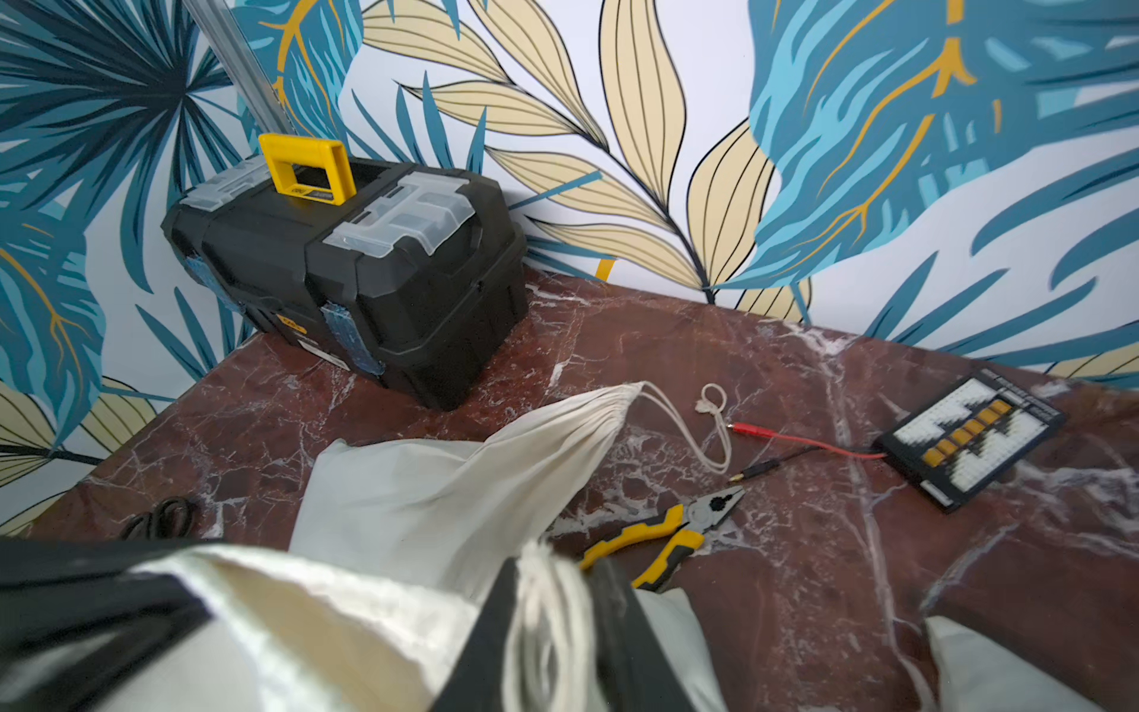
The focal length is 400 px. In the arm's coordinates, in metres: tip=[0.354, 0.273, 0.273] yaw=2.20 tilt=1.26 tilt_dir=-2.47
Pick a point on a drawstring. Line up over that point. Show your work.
Drawstring: at (706, 406)
Going straight down, the gripper lands at: (562, 577)
Offset right in the image ≈ 0.120 m
Offset up in the image ≈ 0.226 m
Image right, in the arm's axes = (cos(yaw), sin(yaw)) = (cos(2.20), sin(2.20)) = (-0.589, 0.808)
Image up, in the arm's axes = (-sin(yaw), cos(yaw)) = (-0.808, -0.589)
Move = offset right · image right + offset up · image up = 0.120 · (-0.589, 0.808) + 0.226 · (-0.808, -0.589) = (-0.253, -0.036) m
Target = tip + move = (0.354, 0.273) + (-0.253, -0.036) = (0.101, 0.237) m
Distance to move = √((-0.253)² + (-0.036)²) = 0.256 m
Already lined up (within 0.02 m)? 0.256 ≥ 0.02, so no
